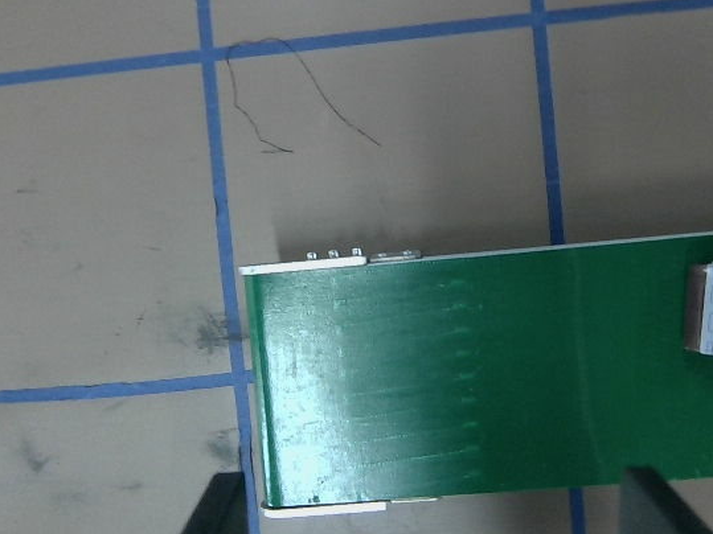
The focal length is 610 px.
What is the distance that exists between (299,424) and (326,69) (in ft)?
0.825

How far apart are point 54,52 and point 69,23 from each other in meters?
0.024

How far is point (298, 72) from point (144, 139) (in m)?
0.125

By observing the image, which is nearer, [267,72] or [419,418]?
[419,418]

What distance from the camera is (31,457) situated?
18.97 inches

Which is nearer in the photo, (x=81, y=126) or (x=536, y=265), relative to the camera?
(x=536, y=265)

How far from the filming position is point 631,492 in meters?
0.136

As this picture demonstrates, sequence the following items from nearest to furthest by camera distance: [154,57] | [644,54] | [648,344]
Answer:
[648,344] → [644,54] → [154,57]

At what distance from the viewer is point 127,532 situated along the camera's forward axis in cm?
47.8

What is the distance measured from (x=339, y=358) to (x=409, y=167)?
15.1 centimetres

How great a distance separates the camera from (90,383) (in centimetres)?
47.5

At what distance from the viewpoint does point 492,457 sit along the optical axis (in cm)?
38.0

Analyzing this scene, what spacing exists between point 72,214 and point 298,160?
176 millimetres

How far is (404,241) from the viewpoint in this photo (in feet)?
1.469

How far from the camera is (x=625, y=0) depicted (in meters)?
0.425

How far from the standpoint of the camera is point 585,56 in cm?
43.0

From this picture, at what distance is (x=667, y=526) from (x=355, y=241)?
0.345 m

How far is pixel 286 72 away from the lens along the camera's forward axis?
1.476 ft

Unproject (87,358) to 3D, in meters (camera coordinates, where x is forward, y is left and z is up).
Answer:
(0.474, 0.203, -0.070)

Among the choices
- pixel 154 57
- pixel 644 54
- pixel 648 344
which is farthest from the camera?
pixel 154 57

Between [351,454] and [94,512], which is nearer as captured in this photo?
[351,454]

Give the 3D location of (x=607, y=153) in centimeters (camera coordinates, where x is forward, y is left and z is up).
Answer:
(43.1, -18.1, 8.1)

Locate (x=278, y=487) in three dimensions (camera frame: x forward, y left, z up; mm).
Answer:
(392, 49, -140)
